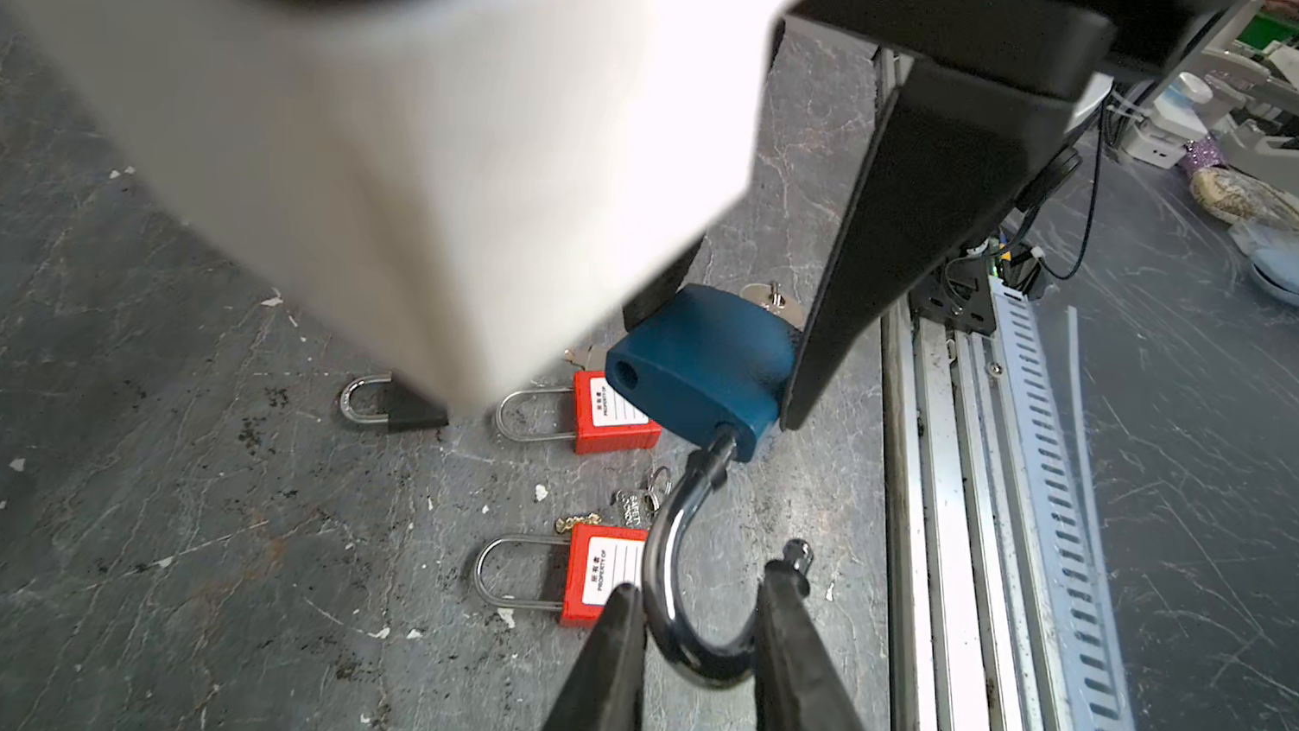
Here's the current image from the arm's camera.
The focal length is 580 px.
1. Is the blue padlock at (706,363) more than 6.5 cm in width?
No.
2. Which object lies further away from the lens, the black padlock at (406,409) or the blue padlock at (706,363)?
black padlock
